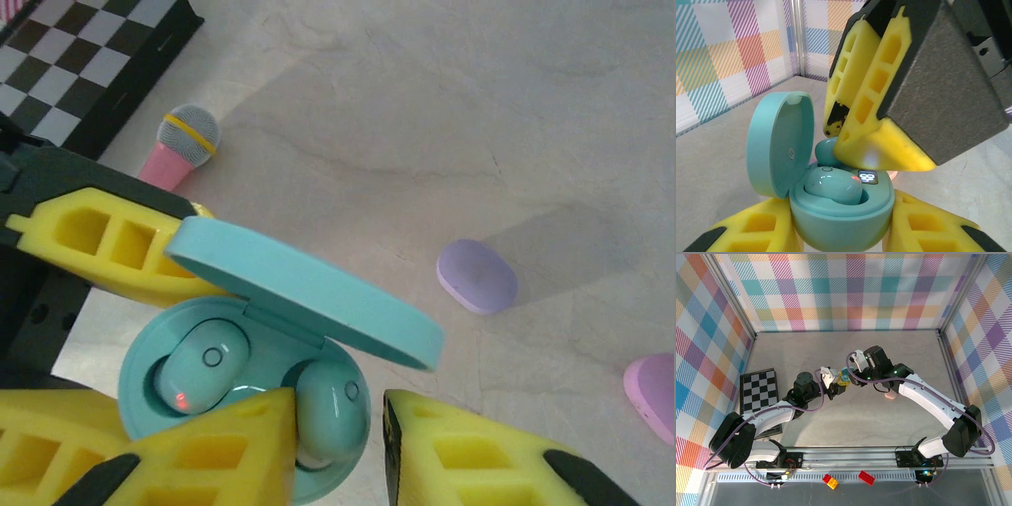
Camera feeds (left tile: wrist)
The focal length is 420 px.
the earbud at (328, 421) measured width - 1.6 cm
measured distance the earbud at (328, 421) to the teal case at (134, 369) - 4.3 cm
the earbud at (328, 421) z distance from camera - 8.4 cm
